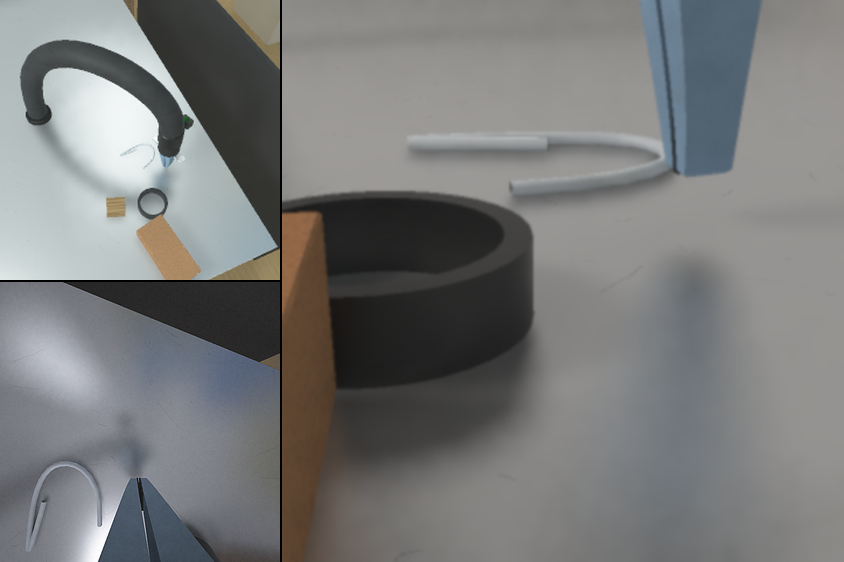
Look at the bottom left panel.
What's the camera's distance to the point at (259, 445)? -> 18.4 centimetres
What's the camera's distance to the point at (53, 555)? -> 15.1 centimetres
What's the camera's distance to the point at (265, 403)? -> 18.4 centimetres
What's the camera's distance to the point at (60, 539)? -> 15.2 centimetres
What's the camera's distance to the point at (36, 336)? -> 14.5 centimetres
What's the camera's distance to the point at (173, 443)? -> 16.9 centimetres
